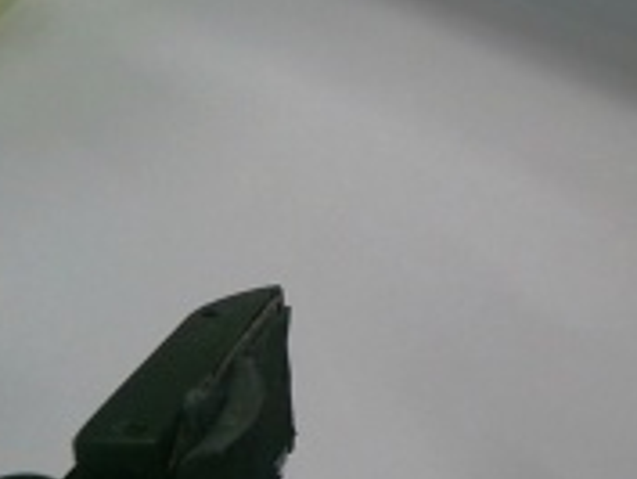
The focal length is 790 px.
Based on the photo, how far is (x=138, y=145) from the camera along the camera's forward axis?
0.288 m

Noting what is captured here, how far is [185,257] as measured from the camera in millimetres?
250

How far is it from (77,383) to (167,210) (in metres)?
0.060

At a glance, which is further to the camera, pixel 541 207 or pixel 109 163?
pixel 109 163

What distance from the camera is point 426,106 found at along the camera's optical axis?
0.816 feet

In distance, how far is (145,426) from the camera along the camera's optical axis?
74 millimetres

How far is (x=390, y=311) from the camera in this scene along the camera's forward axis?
0.211 metres

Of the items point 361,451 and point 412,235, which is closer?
point 361,451

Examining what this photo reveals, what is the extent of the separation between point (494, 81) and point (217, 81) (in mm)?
102

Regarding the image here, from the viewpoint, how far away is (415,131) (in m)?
0.244

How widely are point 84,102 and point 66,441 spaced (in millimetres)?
136

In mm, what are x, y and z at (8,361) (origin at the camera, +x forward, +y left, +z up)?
(253, 90, -37)

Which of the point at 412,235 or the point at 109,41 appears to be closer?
the point at 412,235

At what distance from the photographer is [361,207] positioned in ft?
0.772

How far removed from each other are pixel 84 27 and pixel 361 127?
5.71 inches

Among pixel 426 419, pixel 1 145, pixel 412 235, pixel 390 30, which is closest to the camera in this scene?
pixel 426 419

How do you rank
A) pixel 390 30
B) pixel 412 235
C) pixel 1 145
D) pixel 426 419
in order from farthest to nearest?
1. pixel 1 145
2. pixel 390 30
3. pixel 412 235
4. pixel 426 419

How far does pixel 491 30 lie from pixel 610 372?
5.08 inches

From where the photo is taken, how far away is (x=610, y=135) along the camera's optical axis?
21.5 centimetres

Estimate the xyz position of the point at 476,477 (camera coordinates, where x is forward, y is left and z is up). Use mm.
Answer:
(176, -37, -55)

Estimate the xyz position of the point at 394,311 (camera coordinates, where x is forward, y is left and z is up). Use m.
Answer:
(0.210, -0.021, -0.019)

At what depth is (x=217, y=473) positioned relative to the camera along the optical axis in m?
0.078

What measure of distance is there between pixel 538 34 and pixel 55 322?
0.174 m
